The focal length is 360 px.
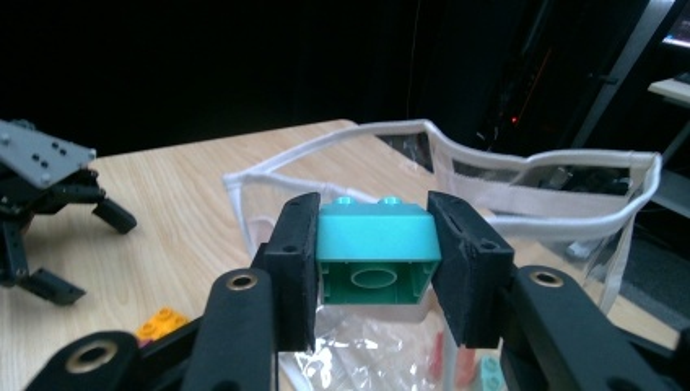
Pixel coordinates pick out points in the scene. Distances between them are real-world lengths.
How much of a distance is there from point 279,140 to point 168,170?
19.1cm

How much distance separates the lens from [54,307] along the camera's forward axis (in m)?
0.300

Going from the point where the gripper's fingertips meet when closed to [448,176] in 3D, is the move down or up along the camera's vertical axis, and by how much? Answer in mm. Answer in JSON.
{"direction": "up", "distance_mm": 23}

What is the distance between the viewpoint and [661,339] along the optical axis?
37.6cm

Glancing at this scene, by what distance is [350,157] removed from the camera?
0.607 m

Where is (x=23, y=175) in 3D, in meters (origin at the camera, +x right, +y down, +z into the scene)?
(-0.232, -0.015, 0.255)

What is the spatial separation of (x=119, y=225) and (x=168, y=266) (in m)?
0.073

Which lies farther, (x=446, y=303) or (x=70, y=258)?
(x=70, y=258)

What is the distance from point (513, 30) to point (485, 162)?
1.371 metres

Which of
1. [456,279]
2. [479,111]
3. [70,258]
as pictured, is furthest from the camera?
[479,111]

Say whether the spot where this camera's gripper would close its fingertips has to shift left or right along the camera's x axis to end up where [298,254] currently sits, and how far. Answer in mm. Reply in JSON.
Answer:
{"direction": "left", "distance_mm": 18}

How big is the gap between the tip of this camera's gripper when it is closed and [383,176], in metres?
0.465

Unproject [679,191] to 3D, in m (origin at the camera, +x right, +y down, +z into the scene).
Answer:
(1.438, -0.018, 1.510)

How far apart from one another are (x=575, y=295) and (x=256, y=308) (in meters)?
0.057

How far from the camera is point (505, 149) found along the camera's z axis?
2.050 m

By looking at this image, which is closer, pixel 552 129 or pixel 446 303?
pixel 446 303

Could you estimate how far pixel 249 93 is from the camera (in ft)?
4.651

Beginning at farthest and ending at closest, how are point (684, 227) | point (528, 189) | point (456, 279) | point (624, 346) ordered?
point (684, 227), point (528, 189), point (456, 279), point (624, 346)

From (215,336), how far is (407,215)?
56mm

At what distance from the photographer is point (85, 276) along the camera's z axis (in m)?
0.330

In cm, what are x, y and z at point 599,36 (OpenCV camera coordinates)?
(102.7, -63.9, 141.3)

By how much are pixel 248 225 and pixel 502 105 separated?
1957 mm

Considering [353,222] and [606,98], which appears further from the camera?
[606,98]

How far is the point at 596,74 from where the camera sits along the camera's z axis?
136.6 cm

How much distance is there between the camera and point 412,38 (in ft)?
4.987

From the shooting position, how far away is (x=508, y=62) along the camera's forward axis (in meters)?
1.844

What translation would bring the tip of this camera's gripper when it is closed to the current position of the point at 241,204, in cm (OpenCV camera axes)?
(-8.3, 0.0, 14.2)
